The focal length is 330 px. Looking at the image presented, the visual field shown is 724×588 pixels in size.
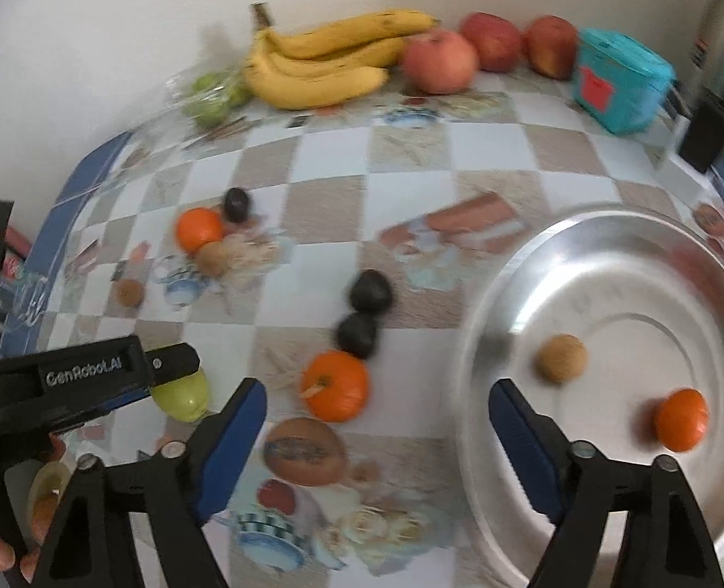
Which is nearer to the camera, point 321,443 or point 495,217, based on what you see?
point 321,443

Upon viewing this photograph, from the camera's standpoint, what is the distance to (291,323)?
20.8 centimetres

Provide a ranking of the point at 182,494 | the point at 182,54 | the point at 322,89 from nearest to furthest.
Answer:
the point at 182,494, the point at 322,89, the point at 182,54

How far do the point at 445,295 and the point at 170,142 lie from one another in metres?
0.423

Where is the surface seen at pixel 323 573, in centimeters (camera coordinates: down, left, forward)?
(15.7, 2.3, 13.6)

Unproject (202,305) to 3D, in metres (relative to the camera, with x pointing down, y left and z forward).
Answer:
(0.009, 0.122, 0.233)

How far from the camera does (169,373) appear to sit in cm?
15.5

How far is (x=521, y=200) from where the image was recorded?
0.679 feet

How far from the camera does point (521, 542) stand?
0.112m

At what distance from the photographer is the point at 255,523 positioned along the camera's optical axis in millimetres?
155

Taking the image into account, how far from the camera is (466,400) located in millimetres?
138

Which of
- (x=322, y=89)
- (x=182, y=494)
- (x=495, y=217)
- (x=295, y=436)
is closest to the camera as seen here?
(x=182, y=494)

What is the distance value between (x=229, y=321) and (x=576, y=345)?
217mm

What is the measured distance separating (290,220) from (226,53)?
35.7 centimetres

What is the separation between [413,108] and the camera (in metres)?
0.275

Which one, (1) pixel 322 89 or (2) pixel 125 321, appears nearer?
(2) pixel 125 321

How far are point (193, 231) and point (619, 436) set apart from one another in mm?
320

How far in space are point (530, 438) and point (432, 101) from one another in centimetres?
30.0

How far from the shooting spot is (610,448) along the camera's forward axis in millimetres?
130

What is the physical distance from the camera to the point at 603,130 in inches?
8.76

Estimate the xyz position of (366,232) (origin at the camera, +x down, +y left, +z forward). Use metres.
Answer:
(-0.042, -0.003, 0.225)

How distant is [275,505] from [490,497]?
0.118 m

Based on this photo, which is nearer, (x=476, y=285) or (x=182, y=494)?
(x=182, y=494)
